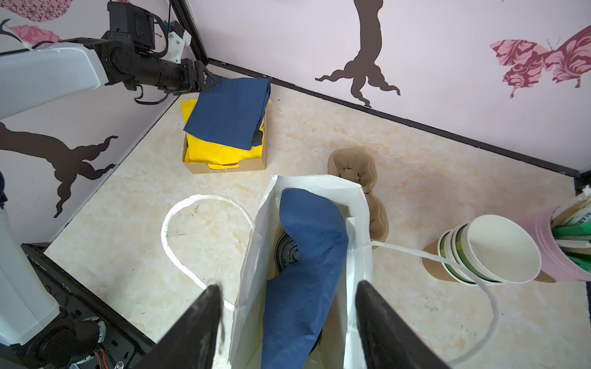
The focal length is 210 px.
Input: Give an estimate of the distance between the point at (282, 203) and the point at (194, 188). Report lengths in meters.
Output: ~0.36m
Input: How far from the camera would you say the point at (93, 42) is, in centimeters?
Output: I'd say 34cm.
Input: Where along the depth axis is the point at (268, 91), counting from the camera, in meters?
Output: It's roughly 0.58m from the lens.
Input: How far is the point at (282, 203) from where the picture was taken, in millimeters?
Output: Estimated at 281mm.
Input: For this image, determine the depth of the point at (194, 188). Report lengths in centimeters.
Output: 55cm, roughly.
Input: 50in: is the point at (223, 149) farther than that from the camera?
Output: nope
